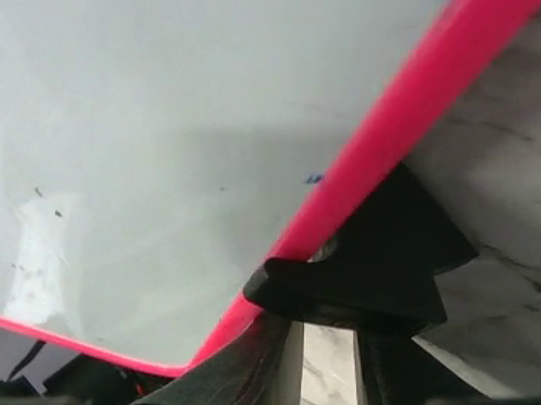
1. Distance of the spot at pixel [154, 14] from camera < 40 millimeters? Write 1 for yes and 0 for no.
0
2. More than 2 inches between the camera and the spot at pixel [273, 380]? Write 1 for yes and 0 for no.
1
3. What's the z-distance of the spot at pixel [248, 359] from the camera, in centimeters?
9.4 centimeters
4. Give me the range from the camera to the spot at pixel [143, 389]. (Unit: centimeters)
50.4 centimeters
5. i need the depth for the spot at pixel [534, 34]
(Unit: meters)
0.073 meters
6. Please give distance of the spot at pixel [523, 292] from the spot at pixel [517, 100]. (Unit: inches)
1.5 inches
